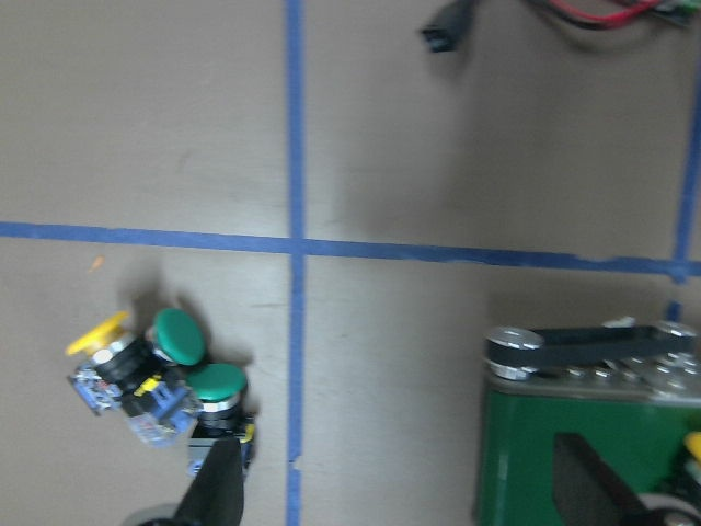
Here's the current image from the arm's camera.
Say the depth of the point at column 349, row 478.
Close to 35.5 centimeters.

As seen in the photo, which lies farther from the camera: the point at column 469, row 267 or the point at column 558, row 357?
the point at column 469, row 267

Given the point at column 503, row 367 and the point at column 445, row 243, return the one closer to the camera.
It's the point at column 503, row 367.

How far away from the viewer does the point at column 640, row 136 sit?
About 30.0 centimeters.

